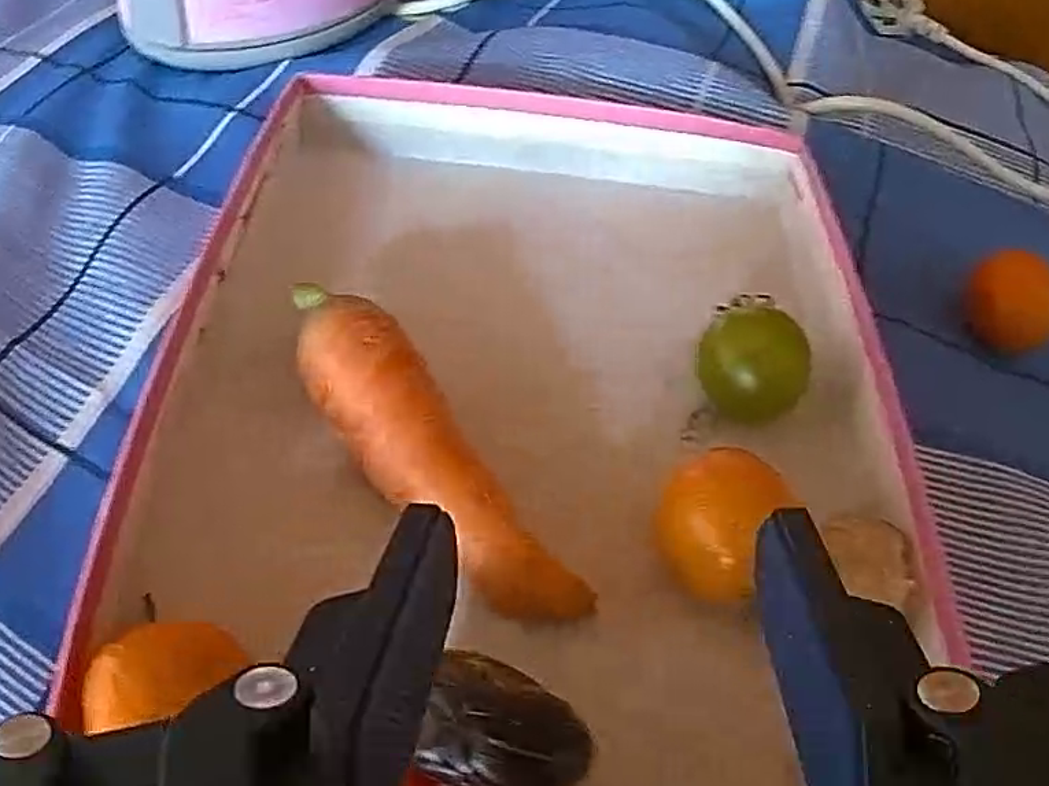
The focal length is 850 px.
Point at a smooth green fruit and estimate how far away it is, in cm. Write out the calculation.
Position in the image: (754, 361)
Edges: (753, 295), (753, 425)
Apparent size = 425 - 295 = 130 px
Physical size ≈ 3.6 cm
Distance = focal length * physical size / apparent size = 850 * 3.6 / 130 = 23.5 cm
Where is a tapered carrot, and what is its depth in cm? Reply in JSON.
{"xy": [425, 447], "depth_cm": 18.5}
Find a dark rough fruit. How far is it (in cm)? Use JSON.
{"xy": [508, 742], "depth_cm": 13.2}
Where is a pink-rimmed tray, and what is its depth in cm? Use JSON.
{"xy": [172, 338], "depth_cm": 18.9}
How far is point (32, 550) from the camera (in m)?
0.170
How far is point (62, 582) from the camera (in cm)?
16.7
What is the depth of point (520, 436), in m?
0.222
